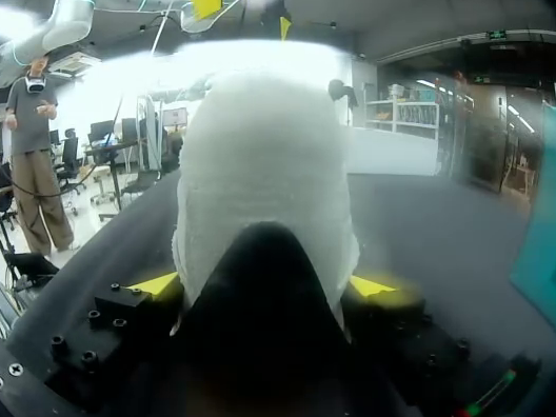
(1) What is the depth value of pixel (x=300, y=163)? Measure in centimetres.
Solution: 7.1 centimetres
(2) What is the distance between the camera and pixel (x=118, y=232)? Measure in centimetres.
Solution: 19.3 centimetres
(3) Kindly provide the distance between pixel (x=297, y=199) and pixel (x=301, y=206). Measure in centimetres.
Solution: 0.3 centimetres
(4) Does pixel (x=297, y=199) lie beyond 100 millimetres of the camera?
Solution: No
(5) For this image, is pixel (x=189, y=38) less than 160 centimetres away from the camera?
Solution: No
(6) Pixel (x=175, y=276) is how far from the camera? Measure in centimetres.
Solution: 10.1 centimetres
